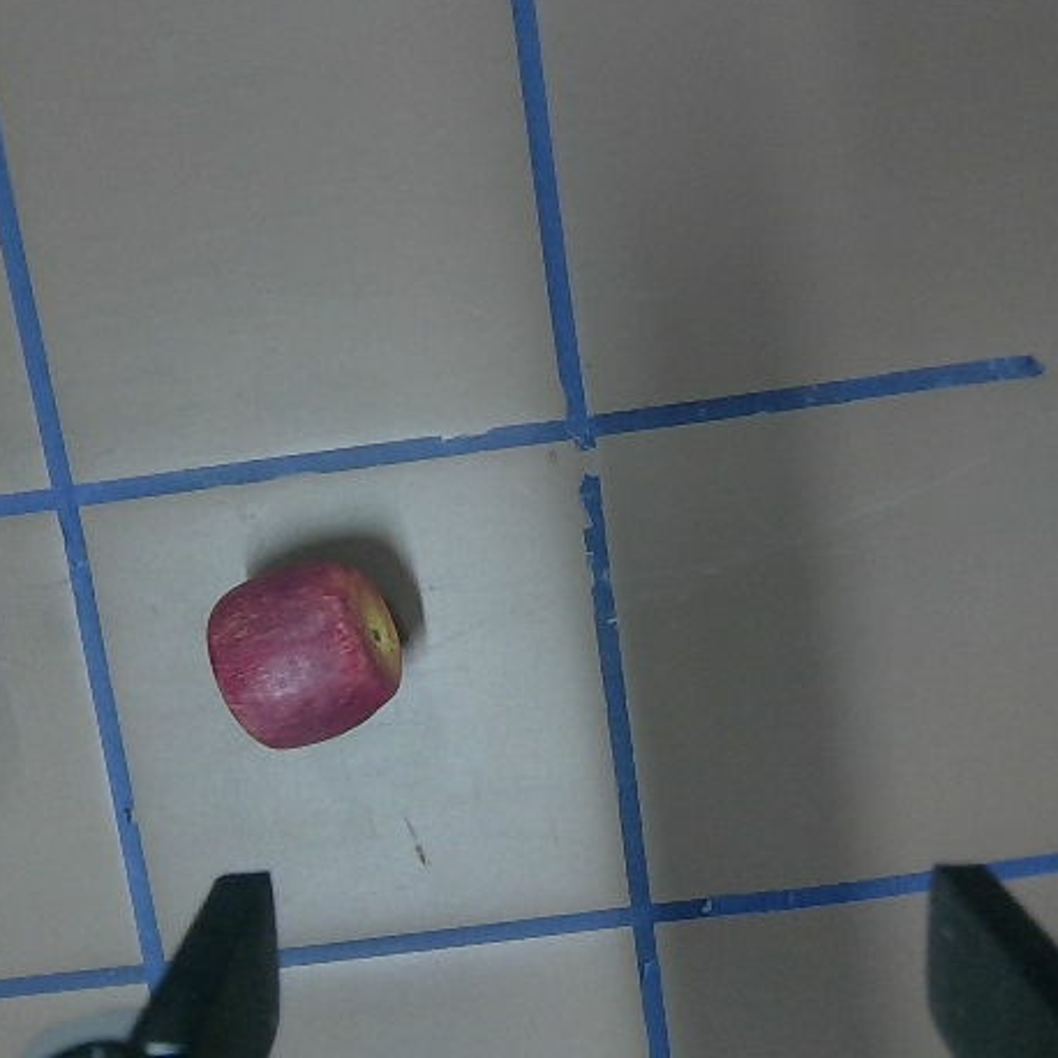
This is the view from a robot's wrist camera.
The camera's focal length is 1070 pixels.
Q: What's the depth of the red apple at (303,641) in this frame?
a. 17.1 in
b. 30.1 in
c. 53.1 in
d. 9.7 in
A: a
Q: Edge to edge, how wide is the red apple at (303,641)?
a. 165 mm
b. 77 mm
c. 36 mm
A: b
